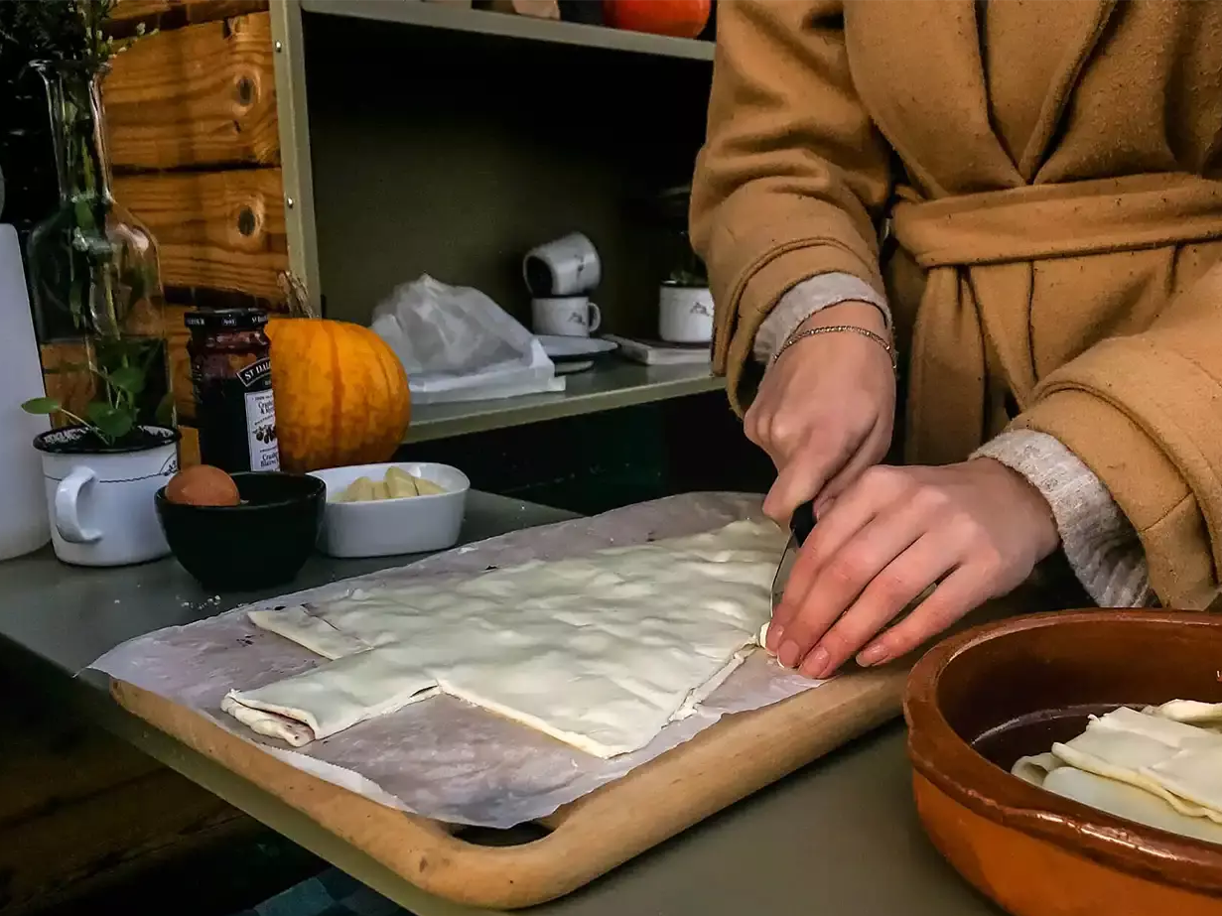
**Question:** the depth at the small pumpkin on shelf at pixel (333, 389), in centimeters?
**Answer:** The small pumpkin on shelf at pixel (333, 389) sits about 116 cm away.

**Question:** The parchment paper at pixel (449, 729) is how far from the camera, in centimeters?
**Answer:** That's 77 cm.

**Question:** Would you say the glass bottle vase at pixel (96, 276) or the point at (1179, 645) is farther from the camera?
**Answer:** I'd go with the glass bottle vase at pixel (96, 276).

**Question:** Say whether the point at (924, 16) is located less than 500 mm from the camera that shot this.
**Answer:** no

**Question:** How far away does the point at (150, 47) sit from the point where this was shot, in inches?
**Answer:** Close to 52 in.

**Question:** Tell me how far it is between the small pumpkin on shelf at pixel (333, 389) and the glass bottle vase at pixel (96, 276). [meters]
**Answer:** Best guess: 0.19 m.

